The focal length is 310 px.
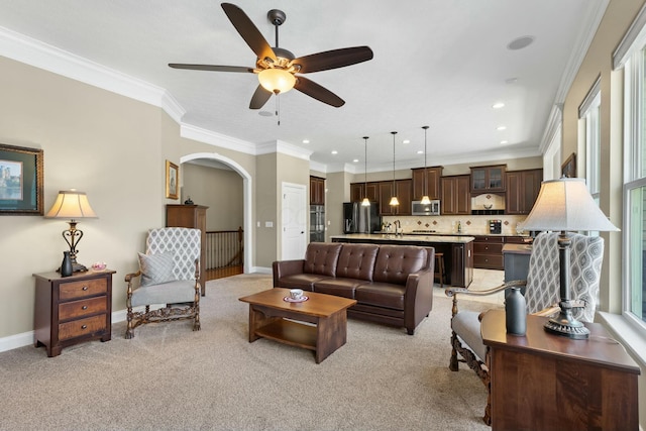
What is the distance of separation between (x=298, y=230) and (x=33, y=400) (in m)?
5.63

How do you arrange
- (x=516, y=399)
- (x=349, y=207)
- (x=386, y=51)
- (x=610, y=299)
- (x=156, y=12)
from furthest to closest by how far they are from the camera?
(x=349, y=207) > (x=386, y=51) > (x=156, y=12) > (x=610, y=299) > (x=516, y=399)

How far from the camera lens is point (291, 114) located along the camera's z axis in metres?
4.97

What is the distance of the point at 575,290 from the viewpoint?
185 centimetres

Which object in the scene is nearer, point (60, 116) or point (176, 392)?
point (176, 392)

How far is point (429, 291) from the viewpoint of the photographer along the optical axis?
3826 mm

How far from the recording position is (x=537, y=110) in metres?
4.80

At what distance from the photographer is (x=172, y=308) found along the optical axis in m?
3.54

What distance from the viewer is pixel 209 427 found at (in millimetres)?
1857

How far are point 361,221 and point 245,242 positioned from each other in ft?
11.9

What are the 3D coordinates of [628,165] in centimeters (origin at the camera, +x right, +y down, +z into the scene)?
(202, -33, 203)

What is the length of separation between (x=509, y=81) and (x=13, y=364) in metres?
5.84

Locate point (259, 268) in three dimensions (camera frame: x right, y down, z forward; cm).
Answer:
(-144, 122, 699)

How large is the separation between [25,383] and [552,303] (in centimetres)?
388

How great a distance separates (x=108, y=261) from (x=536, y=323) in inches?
165

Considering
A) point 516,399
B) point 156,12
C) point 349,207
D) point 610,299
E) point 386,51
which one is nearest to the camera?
point 516,399

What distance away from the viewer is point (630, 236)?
202cm

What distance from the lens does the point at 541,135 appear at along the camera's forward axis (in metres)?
6.23

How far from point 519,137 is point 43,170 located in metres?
7.75

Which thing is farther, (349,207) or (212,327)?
(349,207)

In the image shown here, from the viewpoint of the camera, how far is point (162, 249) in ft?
12.9

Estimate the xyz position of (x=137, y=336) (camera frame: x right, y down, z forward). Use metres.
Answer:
(-1.96, 1.28, 3.24)

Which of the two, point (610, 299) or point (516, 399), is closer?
point (516, 399)
